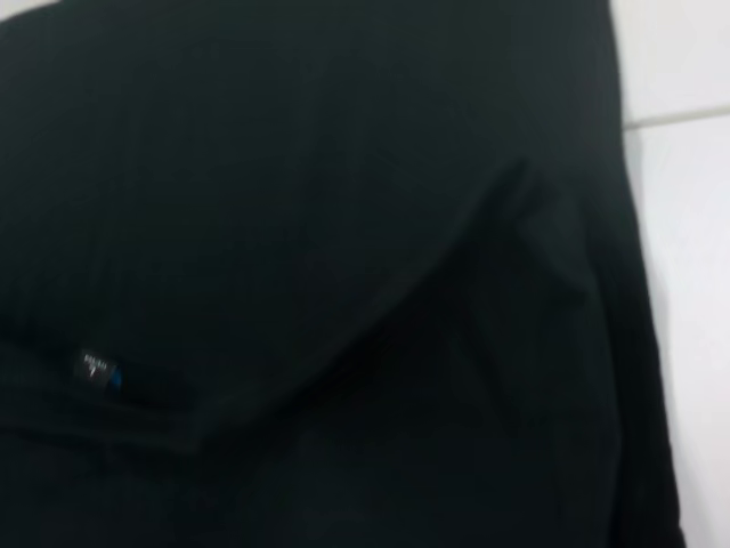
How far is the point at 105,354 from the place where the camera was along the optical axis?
332 millimetres

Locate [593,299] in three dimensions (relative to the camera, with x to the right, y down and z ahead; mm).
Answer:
(83, 9, 260)

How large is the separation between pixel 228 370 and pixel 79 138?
211mm

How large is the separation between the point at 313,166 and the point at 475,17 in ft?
0.368

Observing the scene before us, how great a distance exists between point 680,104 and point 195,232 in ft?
0.763

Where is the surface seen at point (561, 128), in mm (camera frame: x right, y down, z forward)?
(82, -64, 302)

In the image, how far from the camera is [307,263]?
1.040 ft

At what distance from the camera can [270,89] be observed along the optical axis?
15.20 inches

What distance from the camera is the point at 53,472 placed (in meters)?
0.310

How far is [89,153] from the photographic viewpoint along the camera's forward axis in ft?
1.364

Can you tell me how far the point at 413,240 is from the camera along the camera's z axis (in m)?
0.301

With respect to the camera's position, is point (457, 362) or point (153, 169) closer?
point (457, 362)

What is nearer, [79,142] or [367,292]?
[367,292]

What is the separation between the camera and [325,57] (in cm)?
38.3

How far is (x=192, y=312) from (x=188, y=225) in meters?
0.053

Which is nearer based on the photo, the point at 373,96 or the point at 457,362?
the point at 457,362

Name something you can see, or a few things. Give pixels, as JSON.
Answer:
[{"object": "small blue neck label", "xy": [100, 370]}]

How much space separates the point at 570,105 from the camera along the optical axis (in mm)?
307
